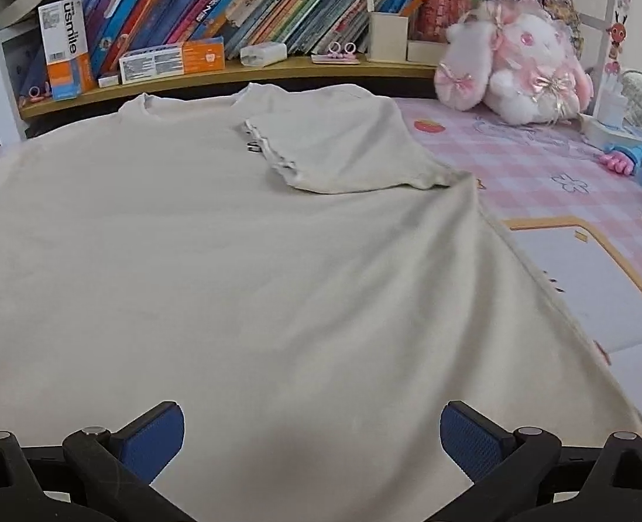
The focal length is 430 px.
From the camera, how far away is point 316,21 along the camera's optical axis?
1.880 feet

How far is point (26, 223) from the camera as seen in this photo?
1.074 ft

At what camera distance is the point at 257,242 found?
296 mm

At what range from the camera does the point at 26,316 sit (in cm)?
23.9

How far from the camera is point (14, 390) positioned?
0.194m

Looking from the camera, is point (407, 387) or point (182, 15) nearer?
point (407, 387)

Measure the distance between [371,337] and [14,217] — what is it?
1.124ft

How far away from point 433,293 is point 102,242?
0.778 ft

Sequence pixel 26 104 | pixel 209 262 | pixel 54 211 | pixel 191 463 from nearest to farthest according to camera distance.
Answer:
1. pixel 191 463
2. pixel 209 262
3. pixel 54 211
4. pixel 26 104

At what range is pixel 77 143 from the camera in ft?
1.511

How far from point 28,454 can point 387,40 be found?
629mm

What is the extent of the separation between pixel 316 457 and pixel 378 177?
0.799 feet

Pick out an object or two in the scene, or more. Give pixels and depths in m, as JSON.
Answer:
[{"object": "pink checked tablecloth", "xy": [582, 194], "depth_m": 0.386}, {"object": "bookshelf", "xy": [231, 70], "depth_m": 0.544}, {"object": "folded sleeve", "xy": [342, 153], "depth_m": 0.397}]

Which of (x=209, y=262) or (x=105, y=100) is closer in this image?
(x=209, y=262)

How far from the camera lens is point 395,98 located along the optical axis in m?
0.566

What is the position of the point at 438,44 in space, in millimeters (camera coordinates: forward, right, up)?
(576, 174, 323)

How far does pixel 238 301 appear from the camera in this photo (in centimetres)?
25.3

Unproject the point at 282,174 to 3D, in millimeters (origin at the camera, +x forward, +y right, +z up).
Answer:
(359, -32, 73)
